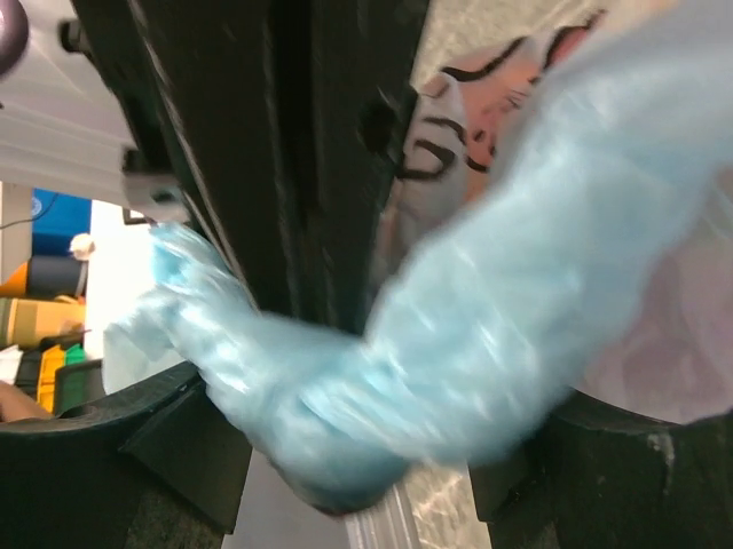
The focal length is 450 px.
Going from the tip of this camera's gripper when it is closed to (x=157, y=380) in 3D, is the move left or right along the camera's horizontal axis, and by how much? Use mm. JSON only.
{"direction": "left", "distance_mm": 39}

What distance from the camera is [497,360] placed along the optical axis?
0.073 m

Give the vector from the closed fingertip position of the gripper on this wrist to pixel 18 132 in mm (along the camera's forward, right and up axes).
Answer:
(189, -265, 125)

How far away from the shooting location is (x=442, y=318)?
71 mm

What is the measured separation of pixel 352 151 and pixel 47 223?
9.128 feet

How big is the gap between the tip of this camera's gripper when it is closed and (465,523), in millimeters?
230

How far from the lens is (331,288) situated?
0.089 meters

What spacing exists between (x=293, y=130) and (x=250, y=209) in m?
0.016

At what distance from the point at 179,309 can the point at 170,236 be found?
2.1cm

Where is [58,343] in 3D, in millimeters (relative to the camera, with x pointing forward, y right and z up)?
(2148, -1525, -346)

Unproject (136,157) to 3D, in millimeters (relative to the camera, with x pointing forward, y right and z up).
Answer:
(123, -66, 32)

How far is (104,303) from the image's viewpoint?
2.125 m

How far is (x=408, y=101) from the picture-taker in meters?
0.082

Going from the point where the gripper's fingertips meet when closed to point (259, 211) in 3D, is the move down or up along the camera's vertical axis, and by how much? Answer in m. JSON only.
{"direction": "up", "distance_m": 0.030}

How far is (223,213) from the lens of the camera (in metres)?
0.080

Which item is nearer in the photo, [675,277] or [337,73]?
[337,73]

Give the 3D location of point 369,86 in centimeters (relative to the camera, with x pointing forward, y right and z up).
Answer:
(7.8, -0.1, 3.2)

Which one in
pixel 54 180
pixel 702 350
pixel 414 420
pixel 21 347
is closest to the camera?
pixel 414 420

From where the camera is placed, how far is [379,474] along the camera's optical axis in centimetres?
7.7

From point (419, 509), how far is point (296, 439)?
31.4 centimetres

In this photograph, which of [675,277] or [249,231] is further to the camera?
[675,277]

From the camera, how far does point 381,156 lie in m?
0.084

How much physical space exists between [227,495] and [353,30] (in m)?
0.105

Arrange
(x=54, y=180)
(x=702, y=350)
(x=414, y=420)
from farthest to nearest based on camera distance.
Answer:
(x=54, y=180), (x=702, y=350), (x=414, y=420)

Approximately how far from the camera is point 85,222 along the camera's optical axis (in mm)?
2420

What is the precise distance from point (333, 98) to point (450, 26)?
339mm

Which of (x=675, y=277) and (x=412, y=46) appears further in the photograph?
(x=675, y=277)
